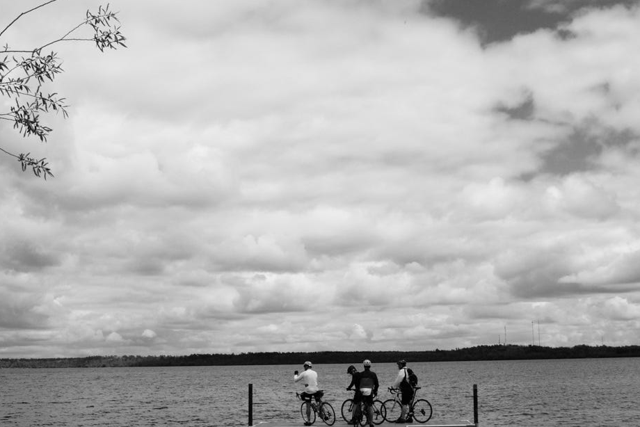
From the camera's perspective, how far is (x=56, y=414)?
212 feet

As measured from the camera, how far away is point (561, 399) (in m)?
73.9

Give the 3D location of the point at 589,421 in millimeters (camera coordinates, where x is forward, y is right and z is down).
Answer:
(49823, 18637, 14380)

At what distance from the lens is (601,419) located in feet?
168

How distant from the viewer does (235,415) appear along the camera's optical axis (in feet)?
191

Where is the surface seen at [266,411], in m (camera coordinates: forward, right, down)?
(58.04, -4.41, 16.16)

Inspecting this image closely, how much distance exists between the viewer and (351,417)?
2941 cm

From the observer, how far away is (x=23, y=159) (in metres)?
8.48

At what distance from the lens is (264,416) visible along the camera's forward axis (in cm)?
5148

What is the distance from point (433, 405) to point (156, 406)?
30.1m

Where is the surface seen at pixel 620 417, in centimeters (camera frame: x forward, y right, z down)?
(5212, 2168, 1477)

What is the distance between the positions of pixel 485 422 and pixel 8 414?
44478 millimetres

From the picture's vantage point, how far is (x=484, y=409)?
58774 millimetres

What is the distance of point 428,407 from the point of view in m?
32.1
